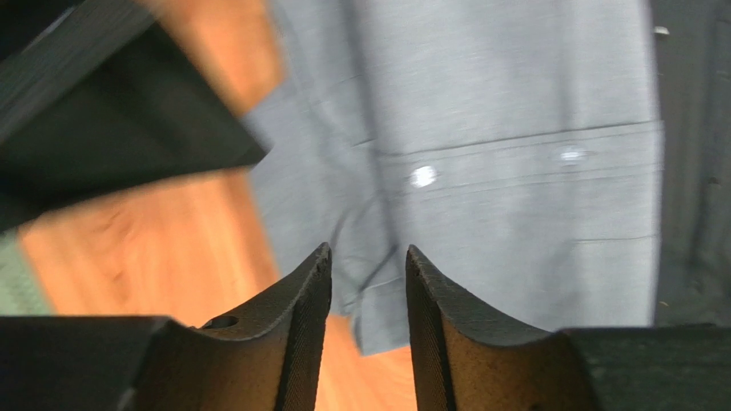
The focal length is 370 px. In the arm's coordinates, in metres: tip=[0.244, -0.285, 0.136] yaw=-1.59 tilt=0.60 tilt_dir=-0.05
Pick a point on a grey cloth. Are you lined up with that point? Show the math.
Grey cloth: at (458, 123)
Where the gripper would land if lowered straight down: (366, 187)
Offset right in the picture ≈ 0.058 m
Offset up in the picture ≈ 0.047 m
Picture right, in the arm's axes = (cos(yaw), sin(yaw)) = (cos(-1.59), sin(-1.59)) = (-0.019, -1.000)
Picture up, in the arm's axes = (-sin(yaw), cos(yaw)) = (1.000, -0.019)
Move = offset right * picture right + offset up * picture up = 0.058 * (-0.019, -1.000) + 0.047 * (1.000, -0.019) = (0.046, -0.059) m
Target = tip + move = (0.244, -0.285) + (0.046, -0.059) = (0.290, -0.344) m
Length of the move = sqrt(0.046^2 + (-0.059)^2) = 0.075 m
Lined up (within 0.02 m)? 0.075 >= 0.02, so no
